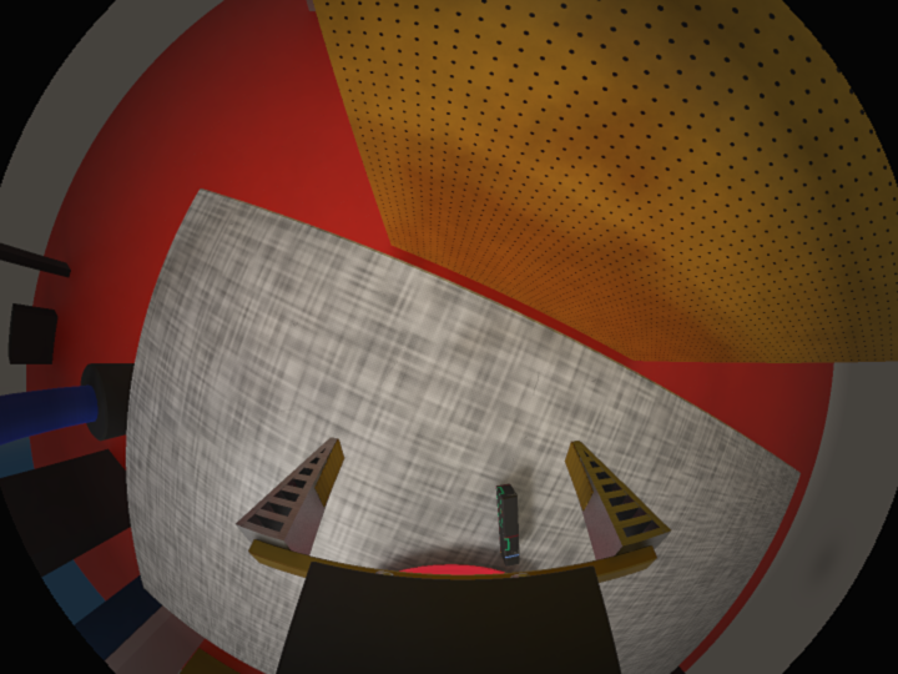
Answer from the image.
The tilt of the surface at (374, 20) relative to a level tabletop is 90 deg.
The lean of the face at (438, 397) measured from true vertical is 90 deg.
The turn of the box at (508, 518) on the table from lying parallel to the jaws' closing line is 83 deg.
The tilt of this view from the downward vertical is 5 deg.
